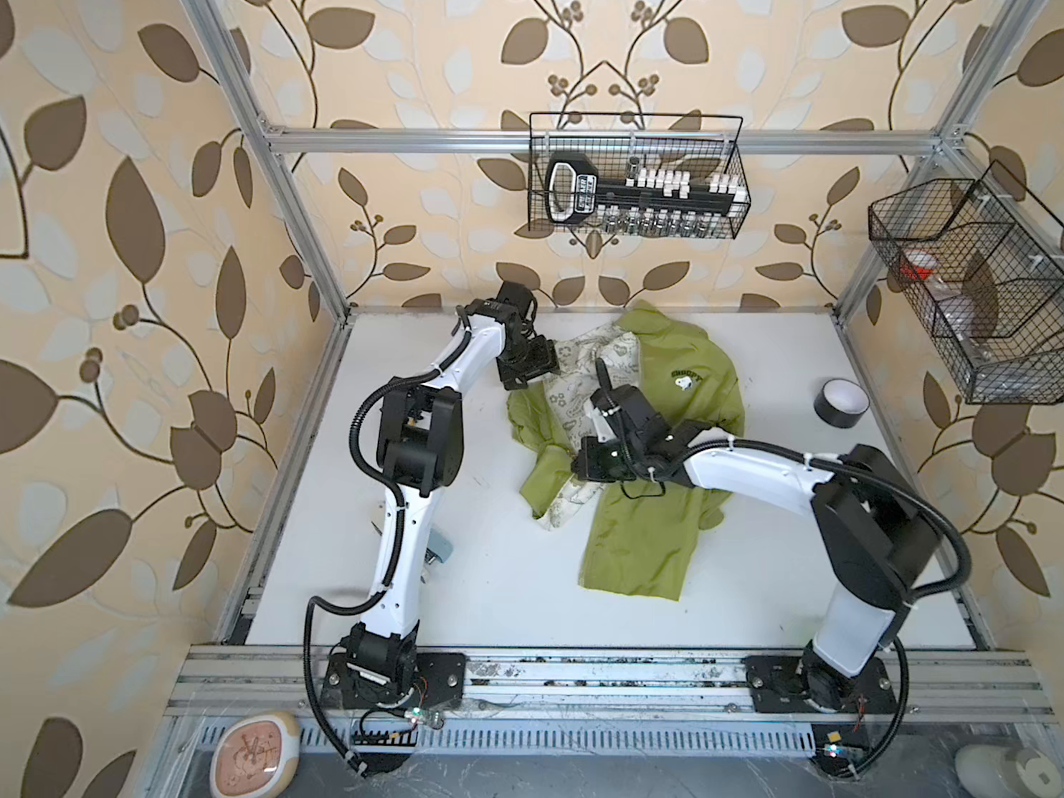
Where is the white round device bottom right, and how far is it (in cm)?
(991, 771), 63.8 cm
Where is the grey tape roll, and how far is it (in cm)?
(841, 403), 107.7 cm
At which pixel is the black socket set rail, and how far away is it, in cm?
(639, 201), 85.8 cm
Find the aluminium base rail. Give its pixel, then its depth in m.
(216, 681), 0.770 m
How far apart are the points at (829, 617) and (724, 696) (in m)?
0.247
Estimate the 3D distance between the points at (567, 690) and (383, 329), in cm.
82.9
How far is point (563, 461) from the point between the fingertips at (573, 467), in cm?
2.2
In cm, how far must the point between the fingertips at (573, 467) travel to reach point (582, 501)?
7.0
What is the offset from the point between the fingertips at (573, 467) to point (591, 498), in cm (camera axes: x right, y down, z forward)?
3.1, 6.1, 3.5
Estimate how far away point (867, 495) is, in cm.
53.4
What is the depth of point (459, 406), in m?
0.647
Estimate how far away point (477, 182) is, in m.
1.010
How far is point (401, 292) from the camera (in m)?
1.233
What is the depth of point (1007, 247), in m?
0.774
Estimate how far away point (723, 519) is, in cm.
90.5
